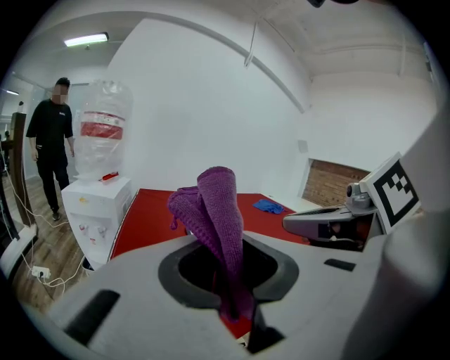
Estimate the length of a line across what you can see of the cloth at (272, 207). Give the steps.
Actual span ≈ 24.6 cm
Edge pixels: (256, 202), (283, 211)
Span in the image = sqrt((283 - 256)^2 + (211 - 202)^2) = 28 px
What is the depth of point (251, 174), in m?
1.094
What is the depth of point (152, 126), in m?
0.559
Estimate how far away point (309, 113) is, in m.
1.372
